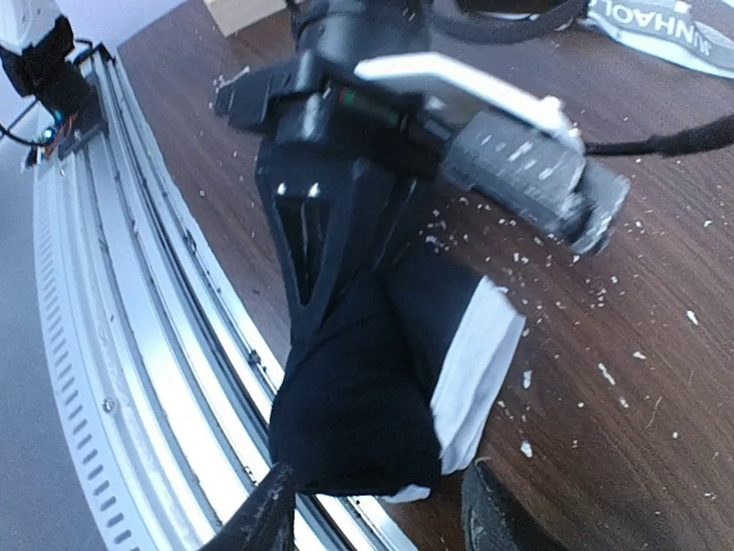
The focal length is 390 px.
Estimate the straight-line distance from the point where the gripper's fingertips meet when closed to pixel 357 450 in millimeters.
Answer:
38

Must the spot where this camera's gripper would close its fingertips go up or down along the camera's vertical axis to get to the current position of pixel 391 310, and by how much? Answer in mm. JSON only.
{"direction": "up", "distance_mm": 39}

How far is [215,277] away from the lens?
22.4 cm

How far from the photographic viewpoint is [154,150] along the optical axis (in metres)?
0.295

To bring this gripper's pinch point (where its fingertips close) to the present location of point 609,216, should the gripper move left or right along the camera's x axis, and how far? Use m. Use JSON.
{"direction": "right", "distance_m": 0.059}

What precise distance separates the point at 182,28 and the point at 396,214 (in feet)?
1.597

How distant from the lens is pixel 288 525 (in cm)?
8.2

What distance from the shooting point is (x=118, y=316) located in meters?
0.224

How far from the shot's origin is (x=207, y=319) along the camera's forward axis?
0.215 meters

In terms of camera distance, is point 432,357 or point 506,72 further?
point 506,72

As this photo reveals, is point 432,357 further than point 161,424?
No

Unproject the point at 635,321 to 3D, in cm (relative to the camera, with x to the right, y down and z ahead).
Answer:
(13.5, 2.5, 16.7)

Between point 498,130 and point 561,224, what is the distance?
0.032 m

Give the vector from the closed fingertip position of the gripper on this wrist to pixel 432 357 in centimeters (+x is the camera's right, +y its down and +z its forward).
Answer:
(2.2, -2.2, 5.5)

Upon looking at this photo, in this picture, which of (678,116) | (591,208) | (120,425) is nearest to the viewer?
(591,208)

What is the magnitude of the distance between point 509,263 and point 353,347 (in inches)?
3.86

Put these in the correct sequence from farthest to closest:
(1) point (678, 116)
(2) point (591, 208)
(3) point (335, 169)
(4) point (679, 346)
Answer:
1. (1) point (678, 116)
2. (4) point (679, 346)
3. (3) point (335, 169)
4. (2) point (591, 208)

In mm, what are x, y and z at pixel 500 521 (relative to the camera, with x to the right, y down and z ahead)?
(25, 48, 62)

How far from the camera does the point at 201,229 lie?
0.792 ft

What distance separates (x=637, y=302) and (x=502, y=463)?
10.7cm

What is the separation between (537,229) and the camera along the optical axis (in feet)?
0.653

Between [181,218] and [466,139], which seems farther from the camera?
[181,218]

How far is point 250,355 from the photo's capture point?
0.661ft

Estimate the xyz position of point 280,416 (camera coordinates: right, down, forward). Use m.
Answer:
(-0.034, 0.053, 0.136)

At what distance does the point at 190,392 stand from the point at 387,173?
0.513 ft

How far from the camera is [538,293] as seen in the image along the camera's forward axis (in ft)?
0.604

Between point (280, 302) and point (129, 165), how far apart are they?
0.220 meters
